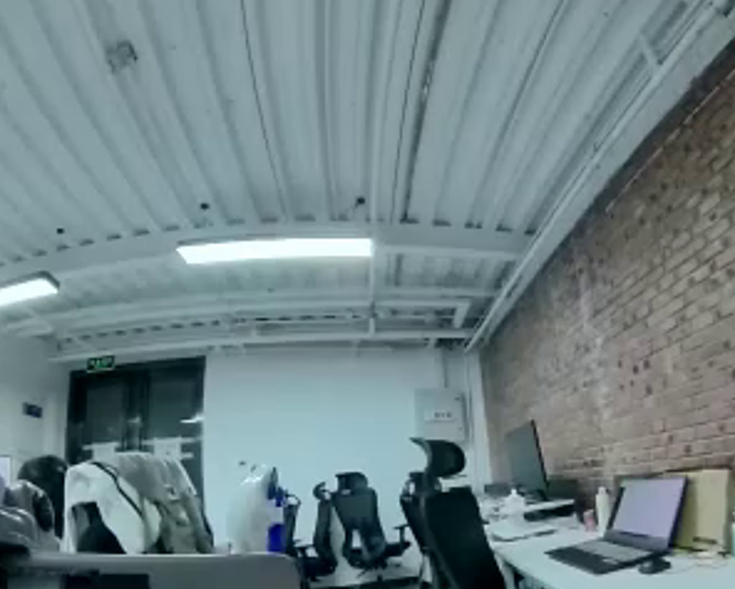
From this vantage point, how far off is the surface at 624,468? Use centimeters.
approximately 128 cm
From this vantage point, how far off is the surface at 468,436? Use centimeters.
approximately 337 cm
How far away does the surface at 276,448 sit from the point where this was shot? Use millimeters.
approximately 3530 mm
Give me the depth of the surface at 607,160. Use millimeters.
approximately 1653 mm
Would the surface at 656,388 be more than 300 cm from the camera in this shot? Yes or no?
no
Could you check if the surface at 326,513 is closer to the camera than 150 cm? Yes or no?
no
